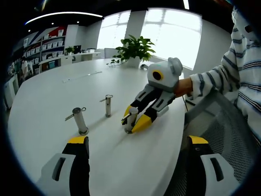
shallower of the spot at pixel (82,53) and the potted plant at (133,49)	The potted plant at (133,49).
foreground pick, the spot at pixel (196,94) vs the spot at pixel (146,126)	The spot at pixel (146,126).
the spot at pixel (112,170)-to-spot at pixel (198,54) depth gap	147 cm.
camera-to-spot at pixel (71,53) distance	222 cm.
